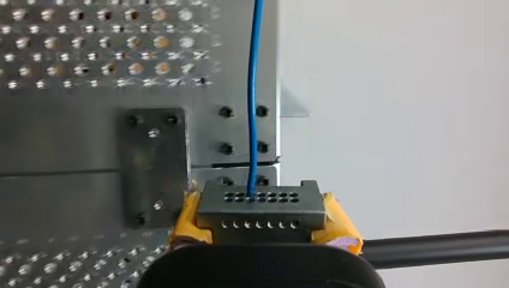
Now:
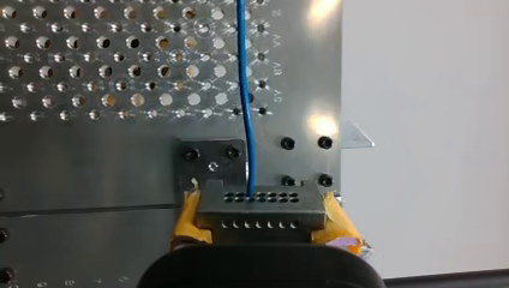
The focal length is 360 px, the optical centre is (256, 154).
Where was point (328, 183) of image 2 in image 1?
[263, 149]
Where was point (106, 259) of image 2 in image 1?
[56, 220]
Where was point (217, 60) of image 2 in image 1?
[157, 32]
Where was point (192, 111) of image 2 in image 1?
[134, 80]
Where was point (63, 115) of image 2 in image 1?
[12, 85]
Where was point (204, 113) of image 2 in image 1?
[145, 82]
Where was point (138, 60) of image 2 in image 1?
[81, 32]
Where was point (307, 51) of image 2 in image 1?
[244, 23]
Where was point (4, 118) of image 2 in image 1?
out of view
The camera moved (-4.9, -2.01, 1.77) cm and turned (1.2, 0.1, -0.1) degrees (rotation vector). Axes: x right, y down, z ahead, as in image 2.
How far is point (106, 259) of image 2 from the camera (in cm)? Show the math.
Same point in image 1: (56, 220)
Lens distortion: small
Without the rotation = (56, 220) rotated by (-1.2, -0.1, 0.1) degrees = (54, 228)
Shift in x = 54 − 106 = -52 px
Pixels from centre = 54 − 256 = -202 px
Depth = (focal length × move right − pixels from centre × move ahead) ÷ shift = (360 × (-4.9) − (-202) × 1.77) ÷ (-52) = (-1764 − (-357.54)) ÷ (-52) = -1406.46 ÷ (-52) = 27.0 cm
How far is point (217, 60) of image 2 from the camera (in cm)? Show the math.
Same point in image 1: (157, 32)
Lens distortion: small
Without the rotation = (157, 32) rotated by (-1.2, -0.1, 0.1) degrees = (157, 40)
Shift in x = 157 − 217 = -60 px
Pixels from centre = 157 − 256 = -99 px
Depth = (focal length × move right − pixels from centre × move ahead) ÷ shift = (360 × (-4.9) − (-99) × 1.77) ÷ (-60) = (-1764 − (-175.23)) ÷ (-60) = -1588.77 ÷ (-60) = 26.5 cm
